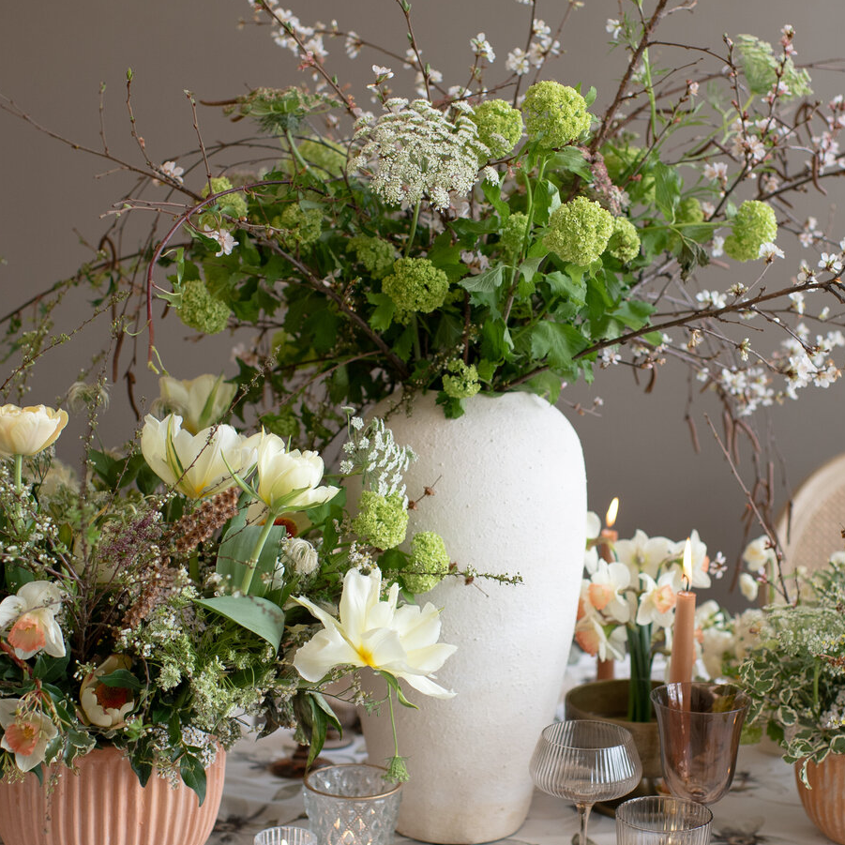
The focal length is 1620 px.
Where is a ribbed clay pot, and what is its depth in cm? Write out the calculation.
Location: (103, 829)
Edge pixels: (1, 834), (215, 822)
Span in pixels = sqrt((215 - 1)^2 + (834 - 822)^2) = 214 px
Real span ≈ 15.8 cm
Distance = focal length * real span / span in pixels = 1620 * 15.8 / 214 = 119.6 cm
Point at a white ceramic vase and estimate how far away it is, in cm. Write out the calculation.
Location: (489, 621)
Edge pixels: (464, 840), (515, 391)
Span in pixels = sqrt((515 - 464)^2 + (840 - 391)^2) = 452 px
Real span ≈ 37.6 cm
Distance = focal length * real span / span in pixels = 1620 * 37.6 / 452 = 134.8 cm
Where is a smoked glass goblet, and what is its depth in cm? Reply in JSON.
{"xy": [701, 749], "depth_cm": 128.4}
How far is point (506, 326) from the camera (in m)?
1.320
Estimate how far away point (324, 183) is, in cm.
137.1
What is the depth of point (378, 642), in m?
1.160
